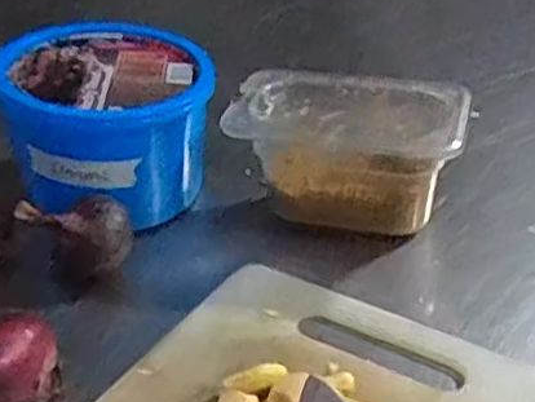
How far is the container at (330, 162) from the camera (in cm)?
63.9
